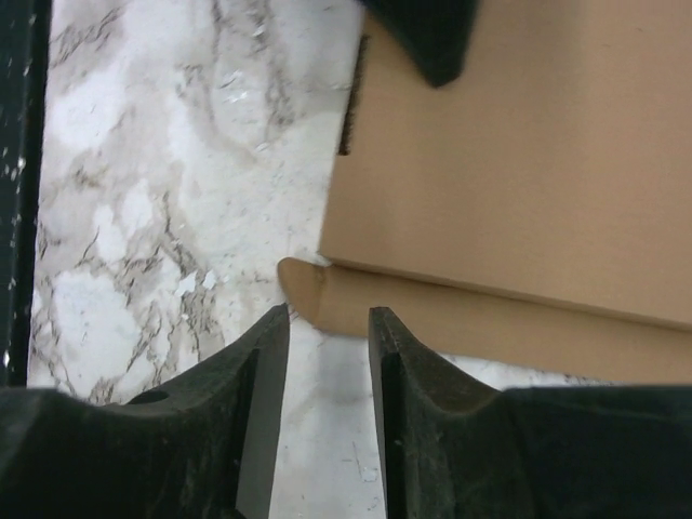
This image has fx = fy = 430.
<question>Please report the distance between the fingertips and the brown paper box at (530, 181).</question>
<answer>9.4 centimetres</answer>
